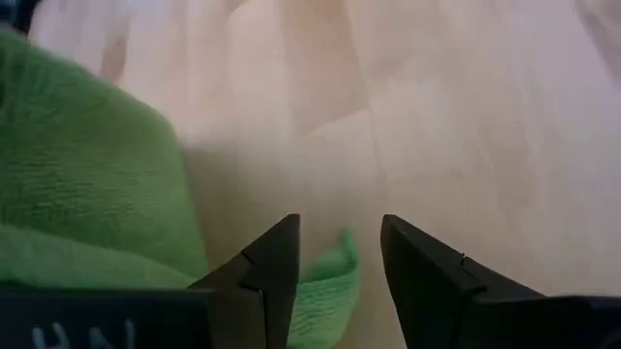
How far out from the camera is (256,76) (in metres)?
0.22

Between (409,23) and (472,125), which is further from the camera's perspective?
(409,23)

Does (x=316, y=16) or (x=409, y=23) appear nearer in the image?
(x=409, y=23)

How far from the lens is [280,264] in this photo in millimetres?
72

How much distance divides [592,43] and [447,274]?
12.7 centimetres

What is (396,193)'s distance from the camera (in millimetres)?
150

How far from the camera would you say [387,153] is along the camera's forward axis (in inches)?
6.17

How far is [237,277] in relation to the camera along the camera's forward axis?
0.207ft

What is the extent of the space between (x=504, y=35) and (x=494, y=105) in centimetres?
3.5

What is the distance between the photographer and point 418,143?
150mm

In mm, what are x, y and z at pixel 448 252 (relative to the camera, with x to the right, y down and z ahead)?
(32, 18, 74)

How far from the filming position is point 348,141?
0.17 meters

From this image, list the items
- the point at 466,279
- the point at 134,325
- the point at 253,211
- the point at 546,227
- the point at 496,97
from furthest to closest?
the point at 253,211, the point at 496,97, the point at 546,227, the point at 466,279, the point at 134,325

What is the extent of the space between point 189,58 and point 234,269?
0.829 feet

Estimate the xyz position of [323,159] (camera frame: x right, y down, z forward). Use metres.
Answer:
(0.006, -0.010, 0.175)

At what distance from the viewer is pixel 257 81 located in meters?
0.22

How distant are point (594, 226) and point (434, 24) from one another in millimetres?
115

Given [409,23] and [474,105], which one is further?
[409,23]

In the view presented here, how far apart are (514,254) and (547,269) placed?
0.44 inches

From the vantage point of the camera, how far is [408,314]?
0.09 meters

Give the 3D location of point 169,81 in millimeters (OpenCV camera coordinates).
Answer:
(-127, -85, 275)

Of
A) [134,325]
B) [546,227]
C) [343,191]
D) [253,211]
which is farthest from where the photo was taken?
[253,211]

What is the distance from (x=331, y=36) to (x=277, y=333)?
17.7 centimetres
